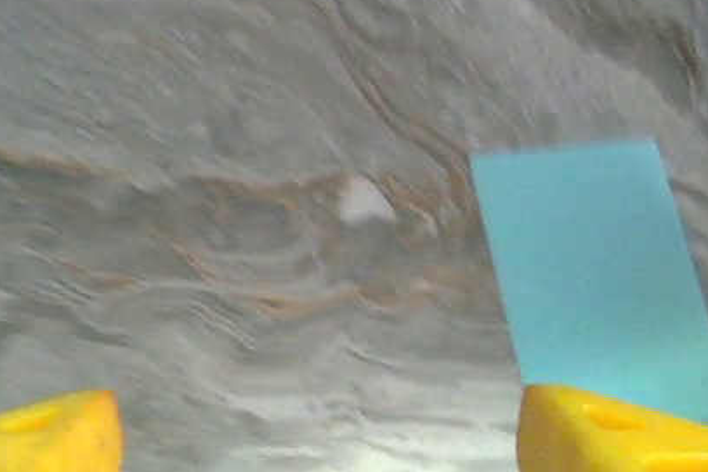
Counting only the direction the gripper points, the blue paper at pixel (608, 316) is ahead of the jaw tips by 16 centimeters.
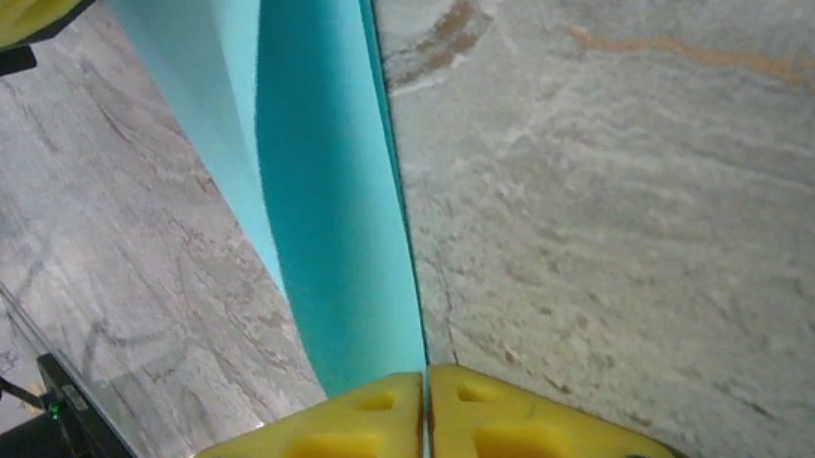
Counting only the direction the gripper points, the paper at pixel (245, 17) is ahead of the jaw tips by 3 centimeters.
